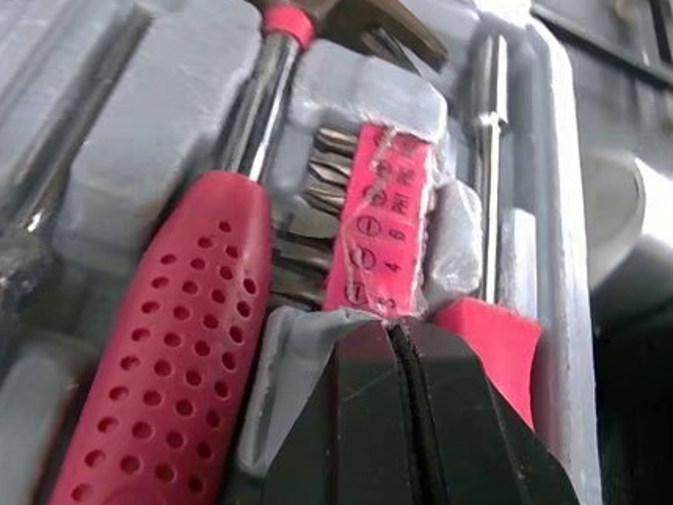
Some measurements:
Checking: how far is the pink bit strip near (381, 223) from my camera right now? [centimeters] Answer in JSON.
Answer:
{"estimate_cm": 12.1}
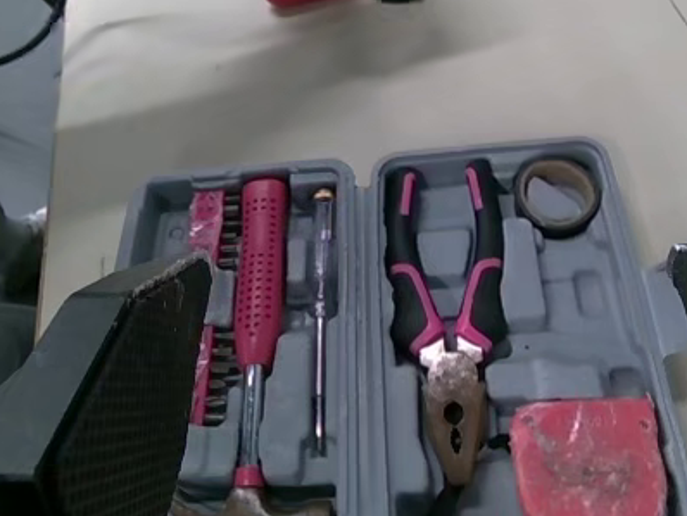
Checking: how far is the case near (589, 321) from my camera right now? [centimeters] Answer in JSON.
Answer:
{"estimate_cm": 29.3}
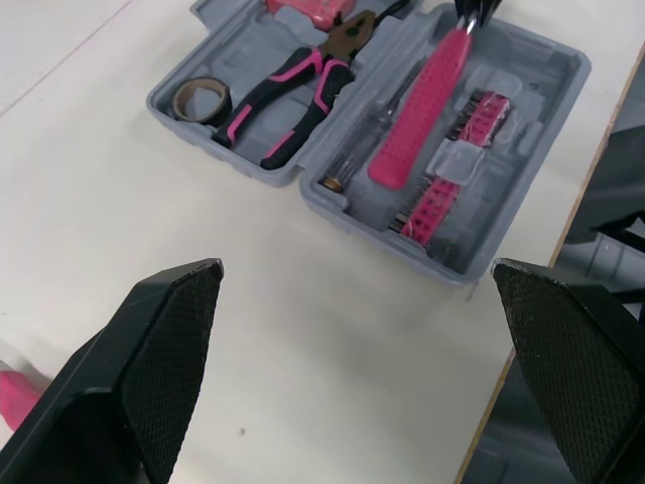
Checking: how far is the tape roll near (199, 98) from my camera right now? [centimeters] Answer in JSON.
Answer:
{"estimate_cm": 28.5}
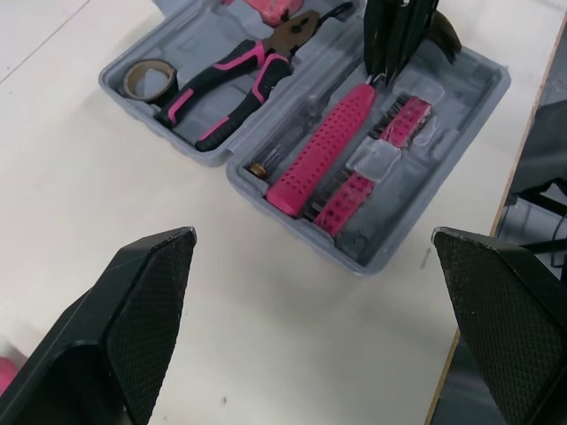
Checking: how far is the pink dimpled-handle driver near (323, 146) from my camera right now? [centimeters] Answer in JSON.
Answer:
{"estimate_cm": 23.7}
